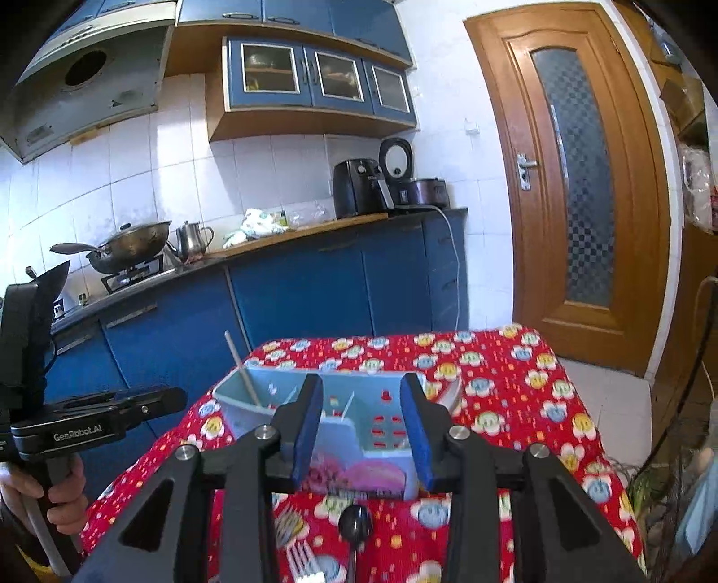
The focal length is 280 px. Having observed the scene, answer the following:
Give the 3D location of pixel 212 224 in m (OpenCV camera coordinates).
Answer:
(-0.639, -0.375, 1.029)

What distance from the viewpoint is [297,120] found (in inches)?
39.42

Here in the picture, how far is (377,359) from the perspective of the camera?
0.455 meters

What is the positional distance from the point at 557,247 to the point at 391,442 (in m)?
1.267

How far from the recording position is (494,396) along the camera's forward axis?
311 millimetres

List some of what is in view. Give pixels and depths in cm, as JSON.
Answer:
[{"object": "wok", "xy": [130, 245], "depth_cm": 57.0}, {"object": "dark spoon", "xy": [355, 525], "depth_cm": 17.9}, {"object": "blue counter", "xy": [314, 278], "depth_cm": 84.1}, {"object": "wooden door", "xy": [579, 180], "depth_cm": 82.8}]

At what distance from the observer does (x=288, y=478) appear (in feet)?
0.203

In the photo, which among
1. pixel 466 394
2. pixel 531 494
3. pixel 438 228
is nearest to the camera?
pixel 531 494

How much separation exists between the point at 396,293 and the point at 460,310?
58.3 centimetres

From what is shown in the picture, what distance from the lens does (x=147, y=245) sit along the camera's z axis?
62.6 cm

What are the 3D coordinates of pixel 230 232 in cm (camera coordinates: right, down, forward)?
(-57.2, -34.7, 108.7)

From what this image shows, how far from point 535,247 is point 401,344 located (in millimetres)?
1066

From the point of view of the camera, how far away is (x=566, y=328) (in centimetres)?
110.0

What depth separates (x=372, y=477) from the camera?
202 millimetres

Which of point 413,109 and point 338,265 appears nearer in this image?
point 338,265

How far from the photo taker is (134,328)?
507mm

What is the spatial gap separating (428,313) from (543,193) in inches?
32.48

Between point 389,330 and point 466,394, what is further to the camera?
point 389,330
